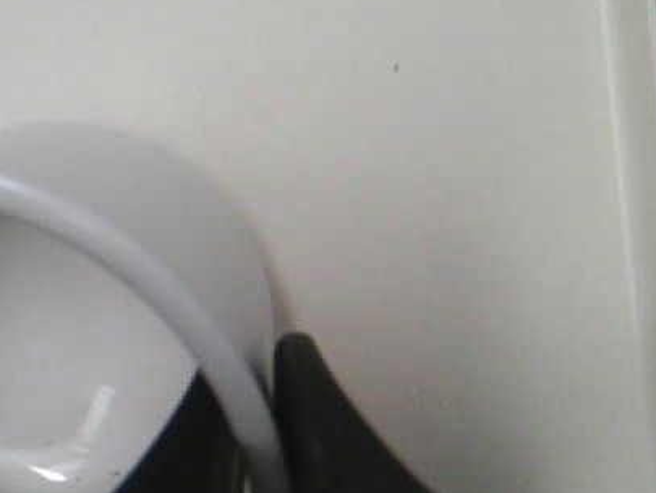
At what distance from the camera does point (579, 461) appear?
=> 22.8 cm
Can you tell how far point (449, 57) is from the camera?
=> 21.8 cm
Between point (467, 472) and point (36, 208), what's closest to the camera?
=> Point (36, 208)
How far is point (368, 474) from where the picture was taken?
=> 8.1 cm
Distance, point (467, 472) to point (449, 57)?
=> 11.0 cm
